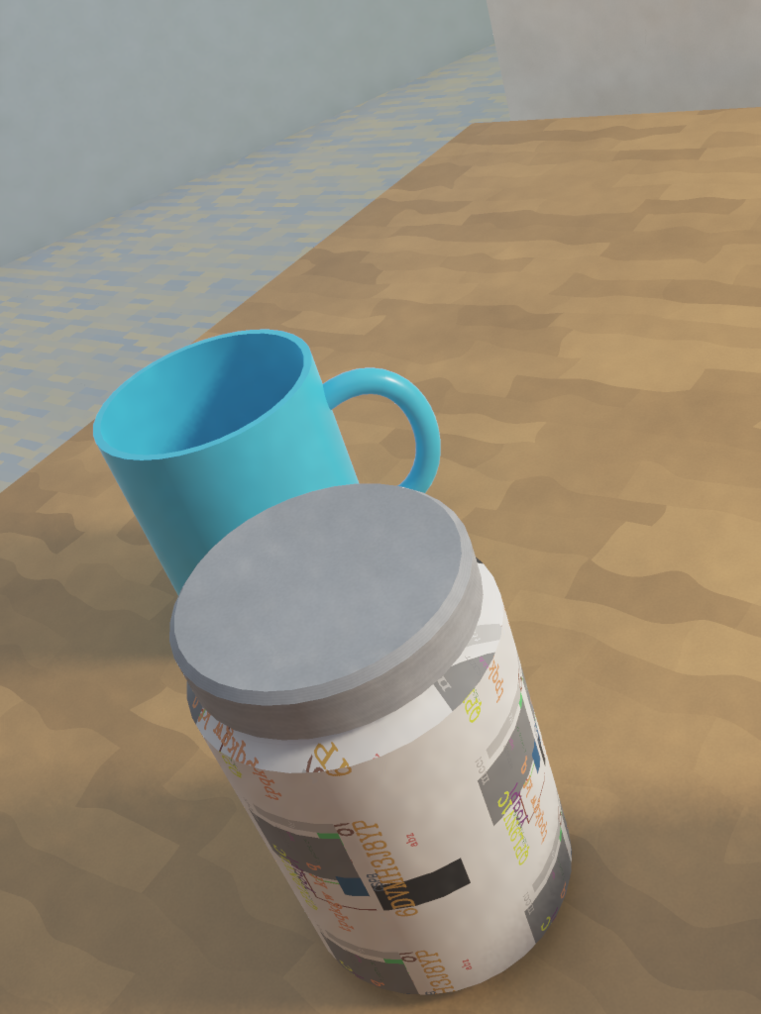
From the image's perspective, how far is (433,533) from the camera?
23.6 cm

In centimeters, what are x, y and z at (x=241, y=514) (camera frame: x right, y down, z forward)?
(-4.9, 0.3, 36.1)

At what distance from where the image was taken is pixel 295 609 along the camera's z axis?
0.228m

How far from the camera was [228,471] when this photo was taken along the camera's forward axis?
0.351 m

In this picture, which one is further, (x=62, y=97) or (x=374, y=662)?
(x=62, y=97)

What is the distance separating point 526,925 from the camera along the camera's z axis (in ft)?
0.876

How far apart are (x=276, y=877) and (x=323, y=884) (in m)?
0.079

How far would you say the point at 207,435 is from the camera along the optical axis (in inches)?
17.01

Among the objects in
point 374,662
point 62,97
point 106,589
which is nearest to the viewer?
point 374,662

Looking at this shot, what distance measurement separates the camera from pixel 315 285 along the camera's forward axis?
670mm

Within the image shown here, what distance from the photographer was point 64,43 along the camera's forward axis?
3.256 meters

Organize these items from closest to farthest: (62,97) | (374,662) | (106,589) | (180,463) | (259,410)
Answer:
1. (374,662)
2. (180,463)
3. (259,410)
4. (106,589)
5. (62,97)

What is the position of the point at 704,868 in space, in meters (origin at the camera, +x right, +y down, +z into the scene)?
(0.089, 0.099, 0.283)

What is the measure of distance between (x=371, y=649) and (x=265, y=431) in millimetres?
153

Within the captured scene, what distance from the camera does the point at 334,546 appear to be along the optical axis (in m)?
0.242

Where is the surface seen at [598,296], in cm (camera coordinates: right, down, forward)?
(11.7, -11.3, 55.2)

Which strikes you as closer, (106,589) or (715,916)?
(715,916)

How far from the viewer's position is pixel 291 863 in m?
0.250

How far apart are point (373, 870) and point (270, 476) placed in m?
0.158

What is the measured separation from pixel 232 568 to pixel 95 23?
3508 mm

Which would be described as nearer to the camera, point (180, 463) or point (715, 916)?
point (715, 916)

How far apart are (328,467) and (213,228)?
2.945 metres

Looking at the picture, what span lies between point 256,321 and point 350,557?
440mm
